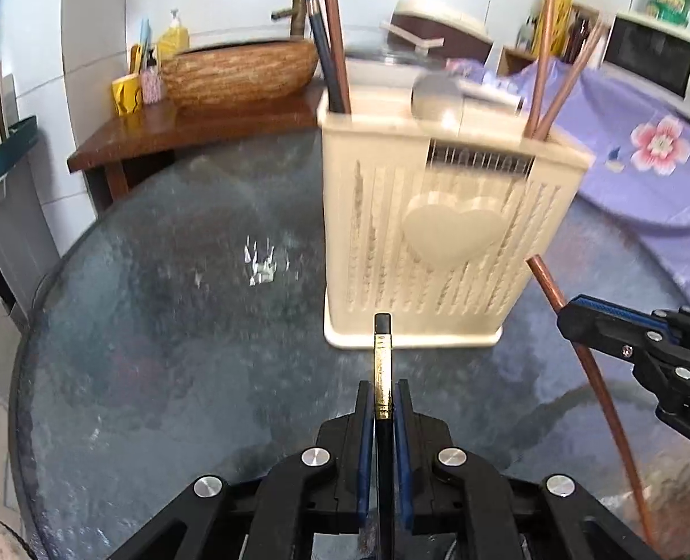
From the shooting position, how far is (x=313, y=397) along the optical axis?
0.706ft

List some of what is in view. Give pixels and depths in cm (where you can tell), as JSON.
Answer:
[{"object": "microwave", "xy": [665, 56]}, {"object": "cream utensil holder", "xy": [437, 241], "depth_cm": 18.0}, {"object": "round glass tabletop", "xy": [159, 350]}, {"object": "gold band", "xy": [381, 366]}, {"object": "purple floral cloth", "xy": [688, 178]}]

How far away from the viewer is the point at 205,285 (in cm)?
28.8

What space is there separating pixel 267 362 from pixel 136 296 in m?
0.146

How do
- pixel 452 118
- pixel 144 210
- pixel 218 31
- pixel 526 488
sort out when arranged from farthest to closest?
pixel 218 31, pixel 144 210, pixel 452 118, pixel 526 488

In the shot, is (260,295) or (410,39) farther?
(410,39)

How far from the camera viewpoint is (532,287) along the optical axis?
302 mm

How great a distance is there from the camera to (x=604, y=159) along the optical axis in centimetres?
61.8

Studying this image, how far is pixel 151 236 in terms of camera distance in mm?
341

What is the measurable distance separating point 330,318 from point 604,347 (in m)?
0.170

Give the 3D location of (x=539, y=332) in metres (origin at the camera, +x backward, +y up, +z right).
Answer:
(-0.260, -0.043, 0.163)

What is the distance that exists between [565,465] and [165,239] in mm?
408

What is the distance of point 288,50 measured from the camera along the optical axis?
60.6cm

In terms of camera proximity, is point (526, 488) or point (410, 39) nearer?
point (526, 488)

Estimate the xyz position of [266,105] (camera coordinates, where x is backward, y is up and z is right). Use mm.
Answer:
(-698, 388, -184)

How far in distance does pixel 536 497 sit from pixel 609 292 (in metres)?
0.346

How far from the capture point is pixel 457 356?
0.241 m

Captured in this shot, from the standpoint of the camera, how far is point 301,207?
0.385 m
